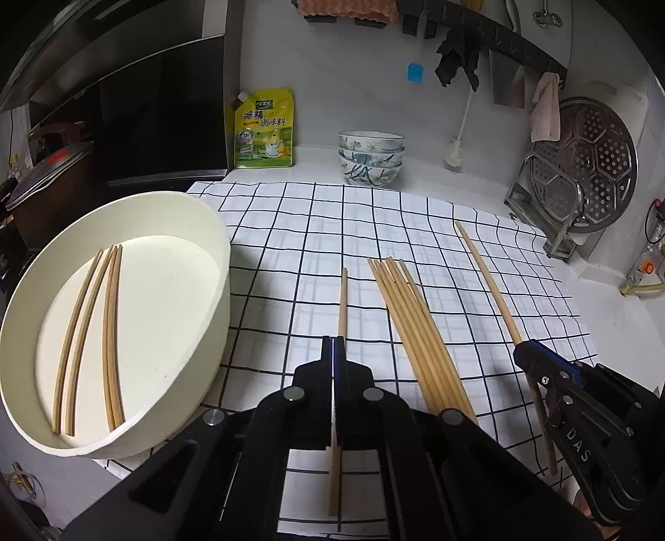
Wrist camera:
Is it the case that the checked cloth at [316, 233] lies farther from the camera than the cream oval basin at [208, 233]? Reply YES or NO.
YES
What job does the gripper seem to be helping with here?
Sorting or gathering chopsticks
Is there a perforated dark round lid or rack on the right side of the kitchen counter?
Yes, a dark round piece with holes stands in a metal holder on the right.
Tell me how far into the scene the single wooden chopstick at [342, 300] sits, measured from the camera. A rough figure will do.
26 cm
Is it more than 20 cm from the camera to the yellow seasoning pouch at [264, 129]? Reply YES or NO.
YES
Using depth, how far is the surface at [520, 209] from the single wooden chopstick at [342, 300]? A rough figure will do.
52 cm
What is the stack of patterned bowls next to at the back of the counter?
The stack of bowls is to the right of a yellow seasoning pouch.
